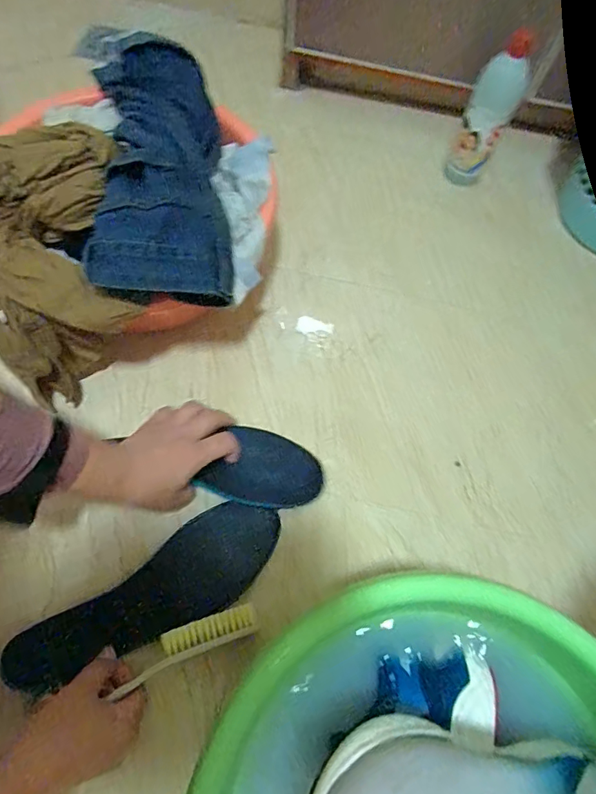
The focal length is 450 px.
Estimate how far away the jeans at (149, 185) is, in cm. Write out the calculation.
Endpoints: (154, 35), (141, 302)
Physical span: about 28.8 cm
Span in the image = sqrt((154 - 141)^2 + (302 - 35)^2) = 267 px
Distance from the camera = focal length * physical span / span in the image = 450 * 28.8 / 267 = 48.5 cm
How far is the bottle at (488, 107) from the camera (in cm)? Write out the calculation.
Endpoints: (528, 30), (452, 183)
Physical span: about 24.1 cm
Span in the image = sqrt((528 - 452)^2 + (183 - 30)^2) = 171 px
Distance from the camera = focal length * physical span / span in the image = 450 * 24.1 / 171 = 63.4 cm
